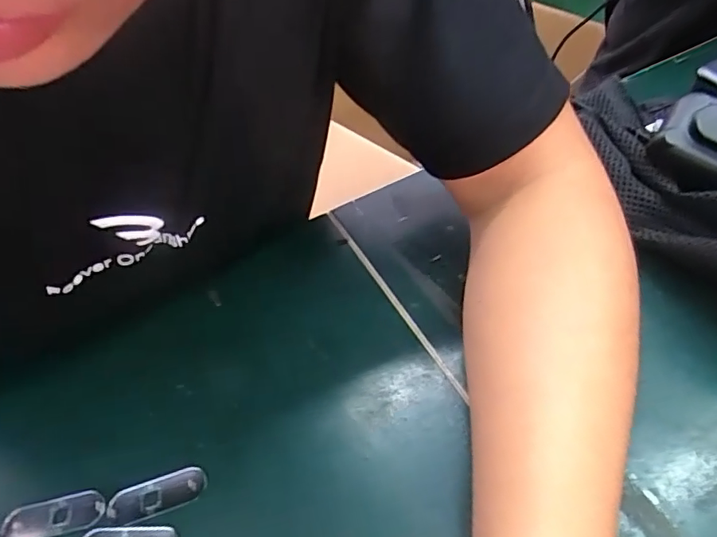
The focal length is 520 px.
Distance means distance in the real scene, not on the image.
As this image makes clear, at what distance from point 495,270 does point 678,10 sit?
462mm

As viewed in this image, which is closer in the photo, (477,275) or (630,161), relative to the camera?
(477,275)

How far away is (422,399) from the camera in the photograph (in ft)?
0.989

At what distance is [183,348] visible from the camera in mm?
332

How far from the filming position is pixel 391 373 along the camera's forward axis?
314 mm

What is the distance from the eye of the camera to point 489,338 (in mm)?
254

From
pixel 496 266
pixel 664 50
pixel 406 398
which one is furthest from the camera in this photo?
pixel 664 50

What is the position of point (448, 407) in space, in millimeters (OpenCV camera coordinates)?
(51, 80, 294)

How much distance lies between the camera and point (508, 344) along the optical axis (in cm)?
23.9

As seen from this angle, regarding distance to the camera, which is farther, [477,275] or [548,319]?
[477,275]

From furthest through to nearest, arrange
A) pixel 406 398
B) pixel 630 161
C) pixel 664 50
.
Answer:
pixel 664 50, pixel 630 161, pixel 406 398

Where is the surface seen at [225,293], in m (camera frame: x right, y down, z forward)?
(-0.088, 0.017, 0.351)

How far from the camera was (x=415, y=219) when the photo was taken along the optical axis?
1.276 ft

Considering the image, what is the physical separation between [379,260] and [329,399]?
0.335ft

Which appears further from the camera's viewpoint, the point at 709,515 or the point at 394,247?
the point at 394,247

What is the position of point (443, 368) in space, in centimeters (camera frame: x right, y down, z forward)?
(5.1, 5.9, 30.5)

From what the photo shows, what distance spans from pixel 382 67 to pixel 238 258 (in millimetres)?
159

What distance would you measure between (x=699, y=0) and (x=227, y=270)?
0.527 meters

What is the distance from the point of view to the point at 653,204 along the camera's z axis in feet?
1.068

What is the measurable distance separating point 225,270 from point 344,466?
151 mm

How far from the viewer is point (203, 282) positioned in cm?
35.2

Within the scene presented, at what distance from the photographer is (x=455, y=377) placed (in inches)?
11.80

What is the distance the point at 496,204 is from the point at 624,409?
0.405 ft
